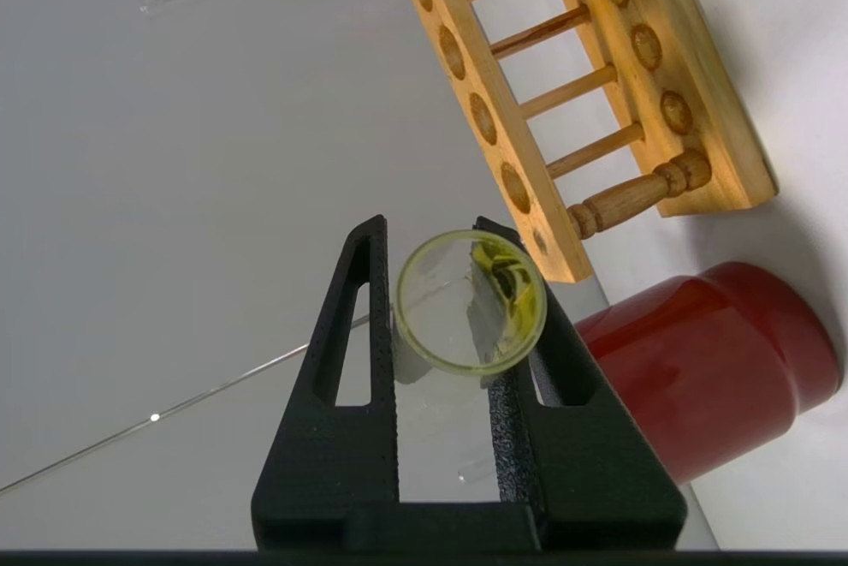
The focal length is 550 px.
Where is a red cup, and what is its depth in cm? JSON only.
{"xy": [710, 348], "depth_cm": 21.9}
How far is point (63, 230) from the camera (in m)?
0.407
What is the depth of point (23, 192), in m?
0.403
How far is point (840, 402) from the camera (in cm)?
23.0
